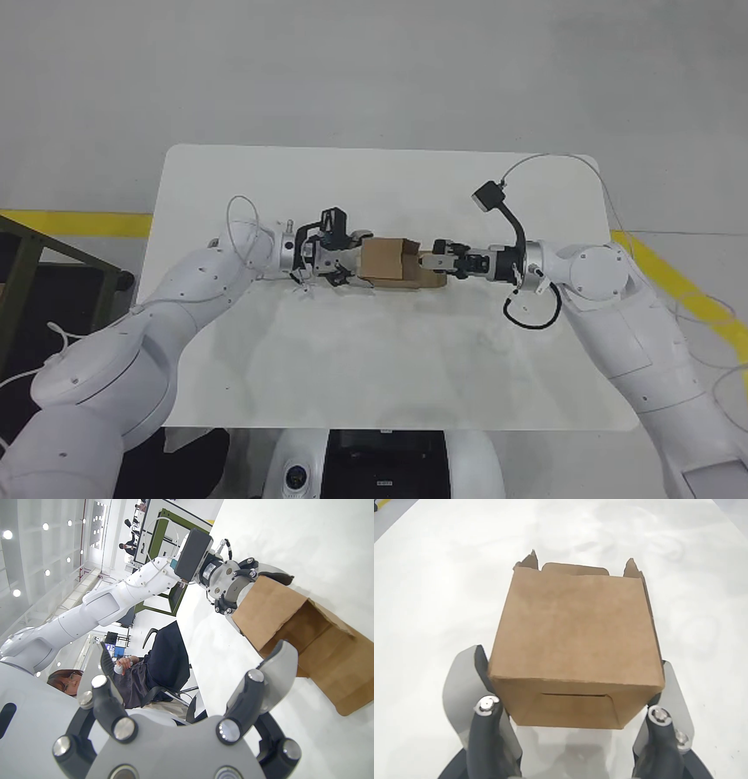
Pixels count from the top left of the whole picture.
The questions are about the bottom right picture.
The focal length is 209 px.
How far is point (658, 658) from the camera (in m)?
0.093
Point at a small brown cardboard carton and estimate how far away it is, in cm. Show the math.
Pixel: (575, 632)
Edges: (495, 637), (658, 645)
Apparent size = sqrt((658 - 495)**2 + (645 - 637)**2) = 163 px
Physical size ~ 7.5 cm
Depth = focal length * physical size / apparent size = 209 * 7.5 / 163 = 9.6 cm
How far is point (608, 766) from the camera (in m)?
0.144
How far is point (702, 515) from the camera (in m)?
0.384
